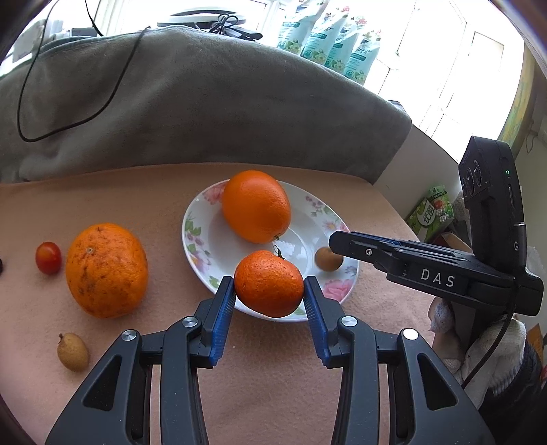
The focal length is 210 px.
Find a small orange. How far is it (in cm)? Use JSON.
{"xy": [268, 283], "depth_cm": 9.9}
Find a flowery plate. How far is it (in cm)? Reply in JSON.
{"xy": [213, 251], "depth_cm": 18.5}
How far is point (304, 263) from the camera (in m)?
0.219
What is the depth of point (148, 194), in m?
0.221
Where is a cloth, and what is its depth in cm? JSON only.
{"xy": [196, 96], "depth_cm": 19.2}
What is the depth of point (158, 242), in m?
0.187
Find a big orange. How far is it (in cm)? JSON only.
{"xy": [107, 265], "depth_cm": 10.4}
